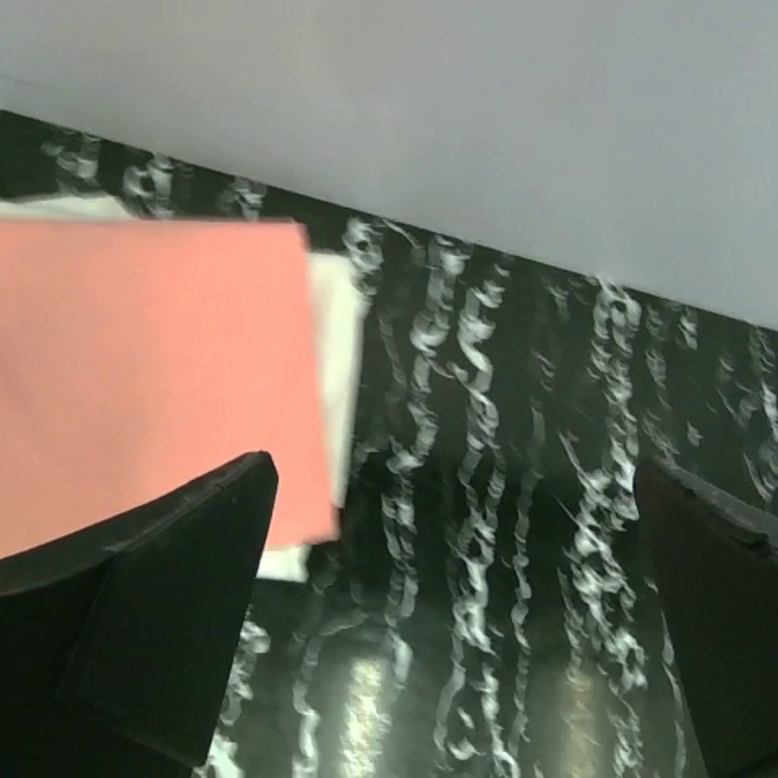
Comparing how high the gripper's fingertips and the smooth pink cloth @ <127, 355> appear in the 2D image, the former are lower.
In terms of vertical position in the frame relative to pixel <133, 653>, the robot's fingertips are further up.
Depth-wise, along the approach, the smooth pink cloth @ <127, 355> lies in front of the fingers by 17.8 centimeters.
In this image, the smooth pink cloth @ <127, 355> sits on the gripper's left.
